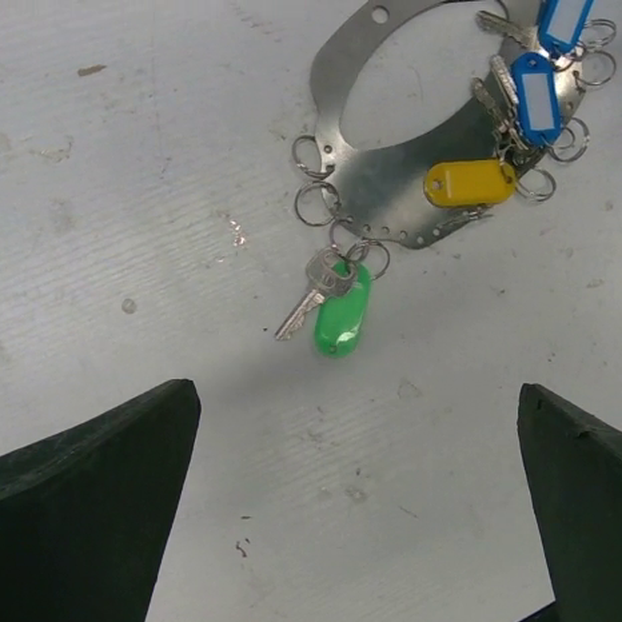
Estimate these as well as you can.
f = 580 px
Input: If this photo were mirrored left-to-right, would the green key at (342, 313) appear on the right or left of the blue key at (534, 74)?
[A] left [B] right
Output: B
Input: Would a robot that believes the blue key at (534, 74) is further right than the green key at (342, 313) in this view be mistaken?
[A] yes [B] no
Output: B
